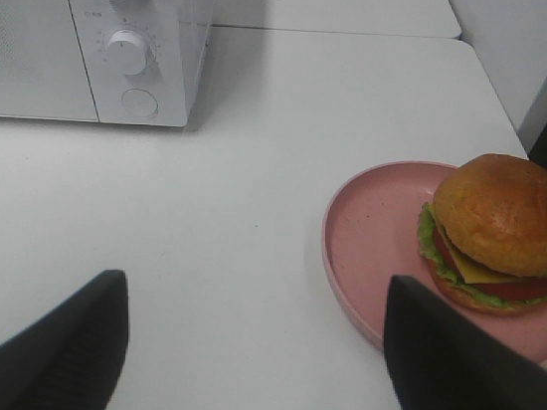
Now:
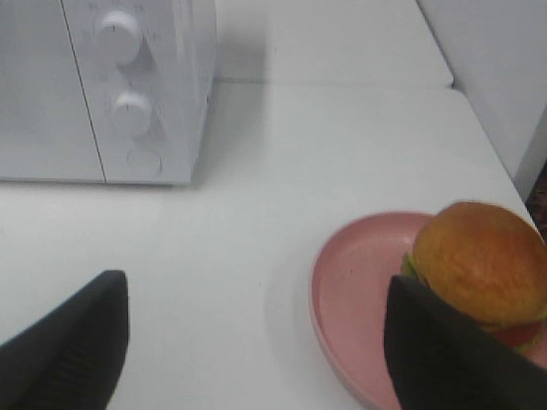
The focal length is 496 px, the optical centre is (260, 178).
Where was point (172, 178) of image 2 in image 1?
[168, 122]
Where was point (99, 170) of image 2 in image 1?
[92, 110]
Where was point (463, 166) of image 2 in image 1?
[466, 119]
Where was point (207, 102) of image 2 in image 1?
[205, 45]
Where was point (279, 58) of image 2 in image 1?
[282, 2]
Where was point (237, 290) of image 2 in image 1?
[231, 234]
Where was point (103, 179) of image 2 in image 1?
[97, 119]
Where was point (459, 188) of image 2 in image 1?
[460, 140]
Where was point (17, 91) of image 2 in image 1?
[7, 24]
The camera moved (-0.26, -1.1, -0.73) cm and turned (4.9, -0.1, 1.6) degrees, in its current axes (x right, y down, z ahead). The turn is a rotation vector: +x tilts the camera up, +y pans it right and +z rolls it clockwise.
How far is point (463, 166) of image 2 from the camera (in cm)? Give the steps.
In image 1: (466, 119)
Lens distortion: small
With the camera's turn undone = (466, 119) rotated by (-4.9, 0.1, -1.6) degrees = (464, 156)
Shift in y = 156 - 166 = -10 px
Pixels from centre = 156 - 178 = -22 px
Depth = (focal length * move down - pixels from centre * move ahead) / shift = (496 * (-1.1) - (-22) * (-0.73)) / (-10) = (-545.6 - 16.06) / (-10) = -561.66 / (-10) = 56.2 cm
